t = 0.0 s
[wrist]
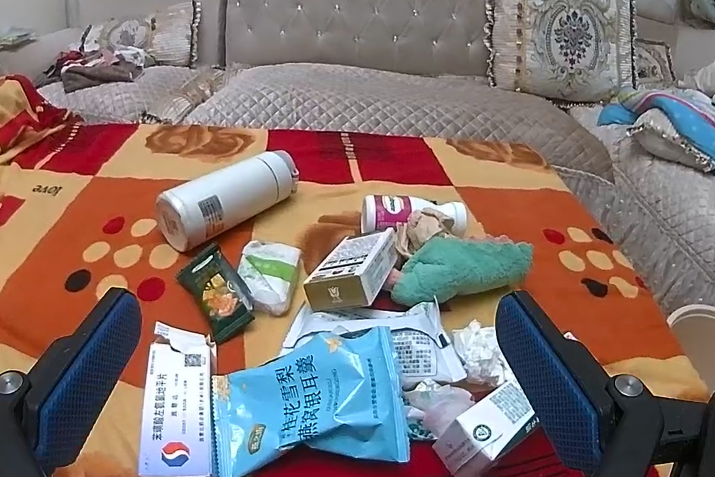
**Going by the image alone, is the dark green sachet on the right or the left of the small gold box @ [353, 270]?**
Left

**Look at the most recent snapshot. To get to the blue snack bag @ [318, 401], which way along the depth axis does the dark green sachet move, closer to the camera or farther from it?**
Closer

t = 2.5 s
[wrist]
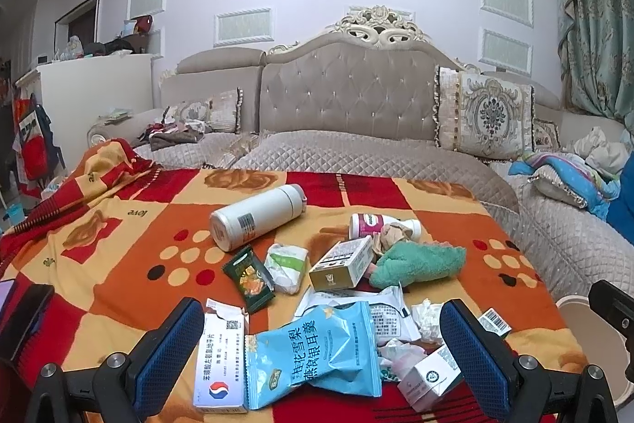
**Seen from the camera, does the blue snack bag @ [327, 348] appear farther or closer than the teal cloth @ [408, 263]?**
Closer

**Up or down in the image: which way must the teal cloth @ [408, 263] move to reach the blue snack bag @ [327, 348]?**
Down

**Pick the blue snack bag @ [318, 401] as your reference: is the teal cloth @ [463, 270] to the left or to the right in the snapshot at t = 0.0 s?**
Right

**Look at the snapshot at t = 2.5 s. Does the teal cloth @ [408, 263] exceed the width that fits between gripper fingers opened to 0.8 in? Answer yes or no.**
Yes

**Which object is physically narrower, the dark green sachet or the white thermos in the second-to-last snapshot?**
The dark green sachet

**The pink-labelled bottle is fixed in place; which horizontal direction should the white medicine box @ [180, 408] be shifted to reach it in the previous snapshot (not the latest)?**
Right

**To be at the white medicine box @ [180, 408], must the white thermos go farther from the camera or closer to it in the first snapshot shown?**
Closer

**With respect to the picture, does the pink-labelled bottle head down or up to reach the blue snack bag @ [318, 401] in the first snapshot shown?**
Down

